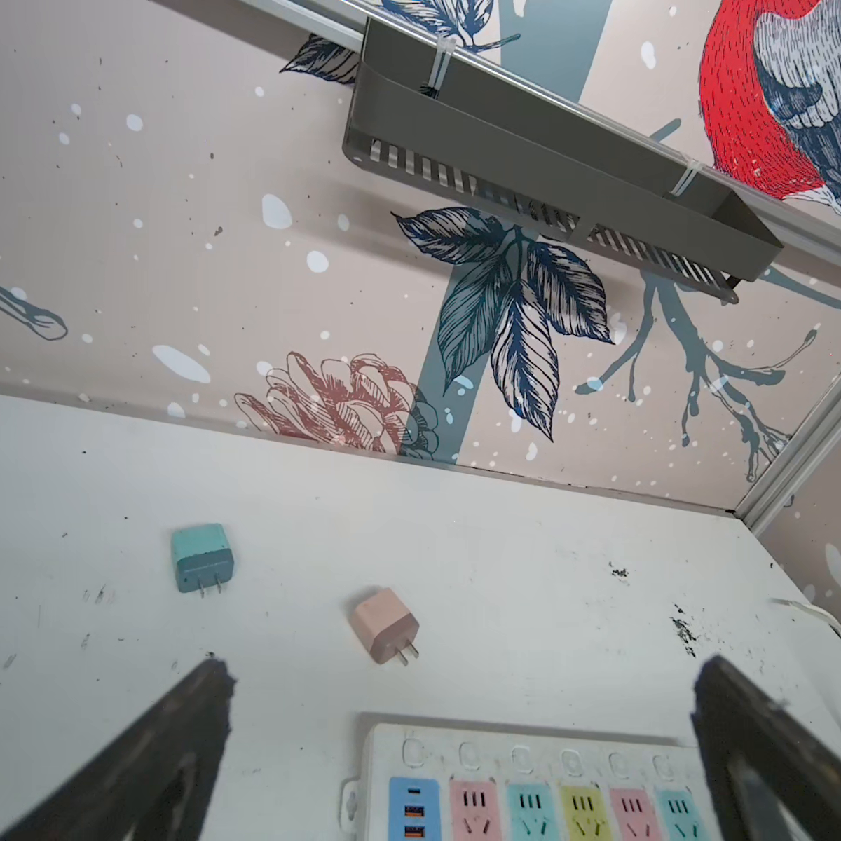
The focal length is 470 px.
1. Which side of the white power strip, right or left, should a spoon go if it must sit between the white power strip and the teal plug in the picture?
Left
2. Pushing the teal plug from its left side in the image, would it travel toward the middle or the edge of the photo?
The middle
